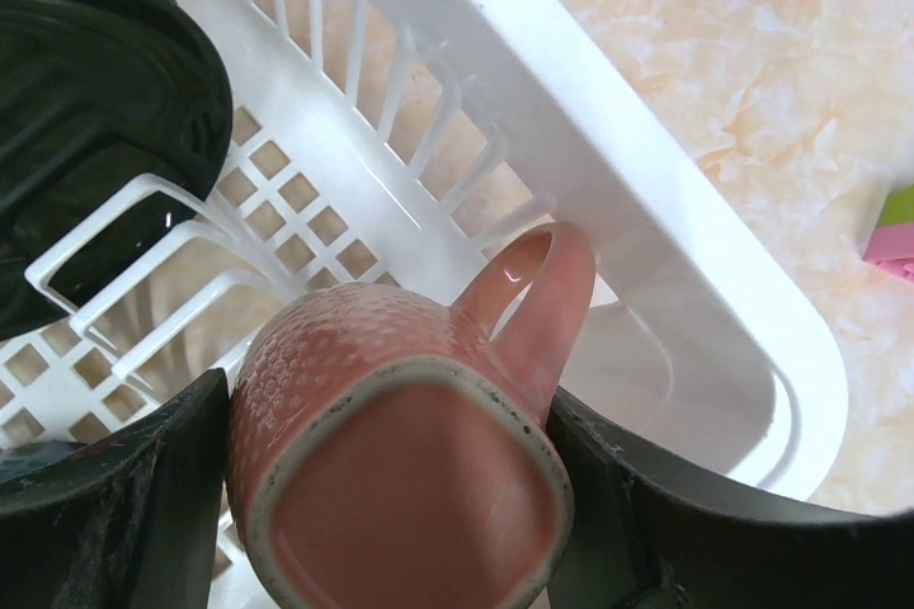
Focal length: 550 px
Tell me: does a rightward step of the gripper take it toward the dish rack at [444, 123]? Yes or no?
Answer: yes
With the mug at [400, 485] as the fixed target, is the dish rack at [444, 123] moved down or up in the image?
Answer: down
Looking at the mug at [400, 485], would the dish rack at [444, 123] have to come closer to the camera or go farther from it to end up there?
Answer: closer
